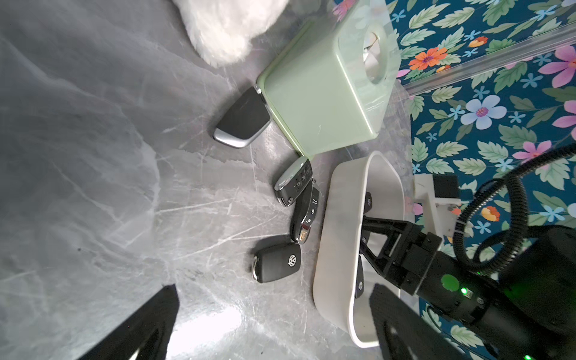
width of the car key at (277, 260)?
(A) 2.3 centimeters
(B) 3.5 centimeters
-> B
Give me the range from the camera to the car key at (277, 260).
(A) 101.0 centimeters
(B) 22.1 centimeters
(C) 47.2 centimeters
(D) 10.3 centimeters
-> B
